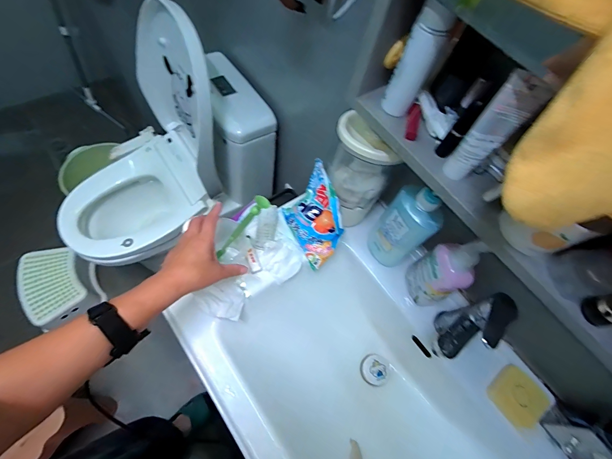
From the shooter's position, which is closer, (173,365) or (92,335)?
(92,335)

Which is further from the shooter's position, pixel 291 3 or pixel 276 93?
pixel 276 93

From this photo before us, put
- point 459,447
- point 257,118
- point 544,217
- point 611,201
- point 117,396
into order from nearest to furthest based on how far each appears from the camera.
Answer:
point 611,201 < point 544,217 < point 459,447 < point 257,118 < point 117,396

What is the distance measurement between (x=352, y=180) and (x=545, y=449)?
602mm

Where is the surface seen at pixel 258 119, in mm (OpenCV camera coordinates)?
(-135, -315, 875)

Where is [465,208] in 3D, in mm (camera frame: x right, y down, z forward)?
(191, -26, 361)

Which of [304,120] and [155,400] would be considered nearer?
[304,120]

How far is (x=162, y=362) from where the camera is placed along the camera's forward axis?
1.181 m

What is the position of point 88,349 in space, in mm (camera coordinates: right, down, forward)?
(-242, 133, 340)

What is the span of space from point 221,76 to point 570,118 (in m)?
0.903

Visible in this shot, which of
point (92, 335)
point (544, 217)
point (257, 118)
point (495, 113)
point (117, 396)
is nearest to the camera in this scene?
point (544, 217)

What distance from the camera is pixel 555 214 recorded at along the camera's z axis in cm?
22.5

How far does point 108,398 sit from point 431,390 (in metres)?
1.116

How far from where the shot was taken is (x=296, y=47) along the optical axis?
744 mm

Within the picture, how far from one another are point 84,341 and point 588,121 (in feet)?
1.622

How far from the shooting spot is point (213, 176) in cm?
89.0

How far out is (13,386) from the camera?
0.291 m

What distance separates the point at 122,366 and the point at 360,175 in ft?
3.760

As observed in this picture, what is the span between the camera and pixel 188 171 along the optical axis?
3.392 feet

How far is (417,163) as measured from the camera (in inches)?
15.42

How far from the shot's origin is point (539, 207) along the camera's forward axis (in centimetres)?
23.1

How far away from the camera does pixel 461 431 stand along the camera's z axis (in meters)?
0.579

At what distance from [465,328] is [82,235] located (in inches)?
41.90
